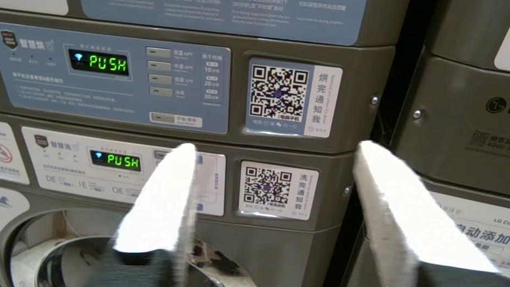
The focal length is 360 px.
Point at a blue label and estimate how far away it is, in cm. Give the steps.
Pixel: (287, 4)
Edge pixels: (83, 7), (364, 7)
Size in pixels = 364 - 83 = 281 px
True size ≈ 28.2 cm
Distance = focal length * true size / size in pixels = 360 * 28.2 / 281 = 36.1 cm
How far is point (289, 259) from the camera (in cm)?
55.5
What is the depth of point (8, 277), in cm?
71.2
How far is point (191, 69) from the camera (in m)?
0.388
